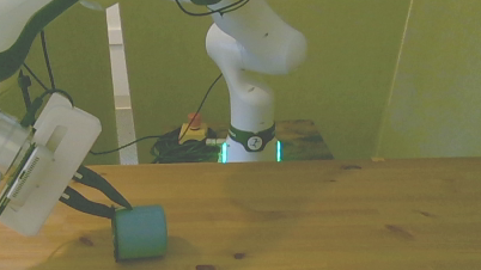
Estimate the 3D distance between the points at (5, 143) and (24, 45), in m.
0.129
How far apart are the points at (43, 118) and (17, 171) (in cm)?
7.9
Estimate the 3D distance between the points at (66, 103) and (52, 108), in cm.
2.3
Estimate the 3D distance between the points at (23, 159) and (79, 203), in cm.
10.2
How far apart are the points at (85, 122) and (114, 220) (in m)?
0.155
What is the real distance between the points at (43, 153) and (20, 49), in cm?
14.8
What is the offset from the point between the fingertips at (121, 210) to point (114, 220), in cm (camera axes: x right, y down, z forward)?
-1.0, 1.4, -0.8
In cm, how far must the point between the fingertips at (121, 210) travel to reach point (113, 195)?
3.5
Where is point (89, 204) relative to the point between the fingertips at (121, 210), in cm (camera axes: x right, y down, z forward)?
-4.4, -0.9, -2.5
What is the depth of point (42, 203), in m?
0.667
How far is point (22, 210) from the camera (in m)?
0.665
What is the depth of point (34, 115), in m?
0.633
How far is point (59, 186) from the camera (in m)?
0.663
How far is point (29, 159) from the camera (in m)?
0.629
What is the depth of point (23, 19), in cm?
55.0
